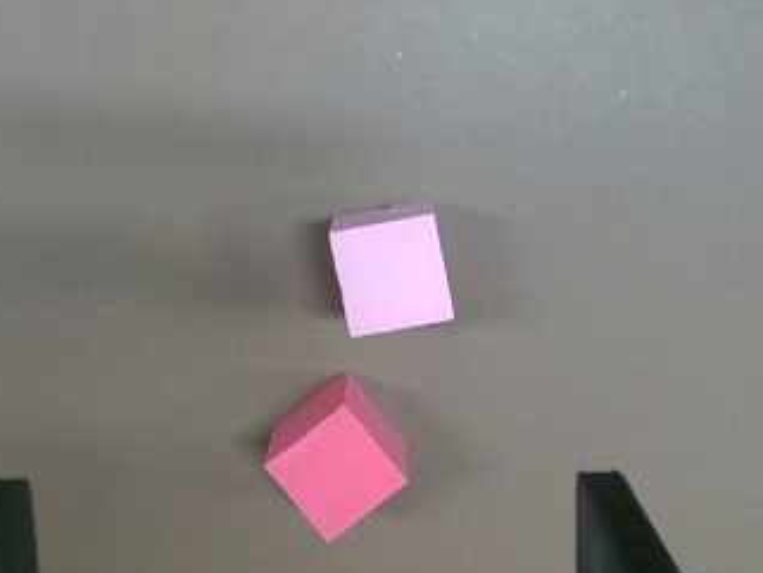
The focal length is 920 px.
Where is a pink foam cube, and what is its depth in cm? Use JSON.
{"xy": [388, 253], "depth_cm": 50.9}
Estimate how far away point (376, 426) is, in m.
0.543
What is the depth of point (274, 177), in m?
0.564
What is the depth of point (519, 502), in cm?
57.9
